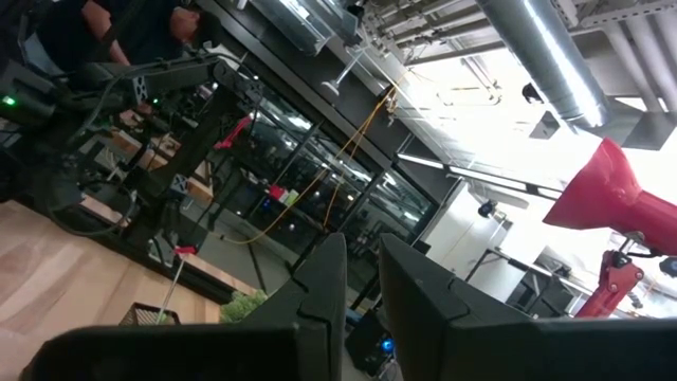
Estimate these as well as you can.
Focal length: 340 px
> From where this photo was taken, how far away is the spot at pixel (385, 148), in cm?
around 489.7 cm
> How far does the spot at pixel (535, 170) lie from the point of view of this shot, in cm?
around 374.5 cm
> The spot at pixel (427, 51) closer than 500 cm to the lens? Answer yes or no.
yes
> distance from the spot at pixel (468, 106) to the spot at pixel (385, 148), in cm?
around 135.8 cm
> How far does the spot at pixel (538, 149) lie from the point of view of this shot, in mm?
around 3459 mm
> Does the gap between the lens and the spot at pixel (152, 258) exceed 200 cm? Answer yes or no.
no
